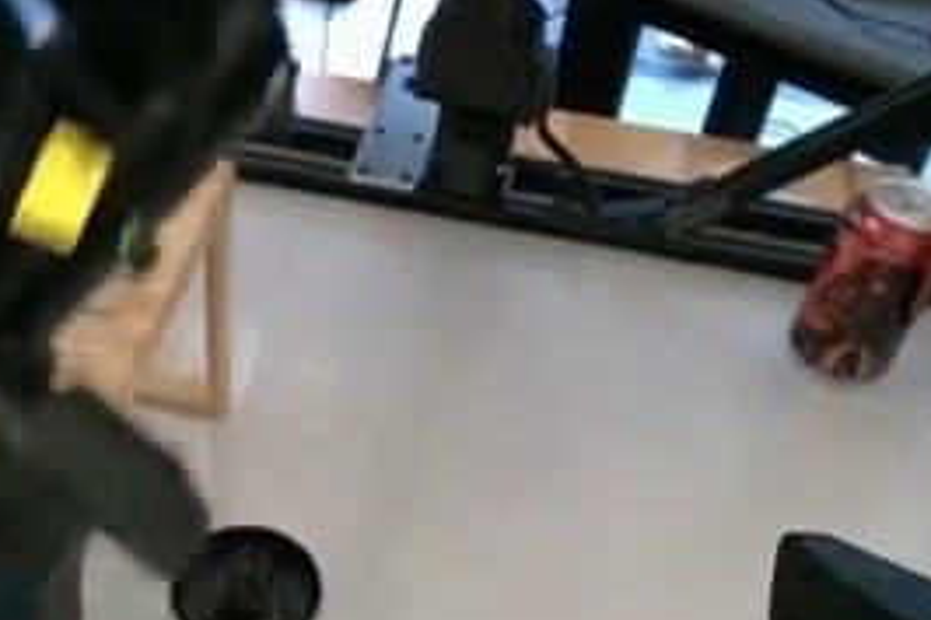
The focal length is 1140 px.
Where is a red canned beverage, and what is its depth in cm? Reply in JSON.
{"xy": [897, 243], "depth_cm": 64.8}
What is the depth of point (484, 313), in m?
0.752
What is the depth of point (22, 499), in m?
0.246
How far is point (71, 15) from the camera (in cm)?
24.8
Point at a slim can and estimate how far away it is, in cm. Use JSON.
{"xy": [250, 586], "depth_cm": 40.1}
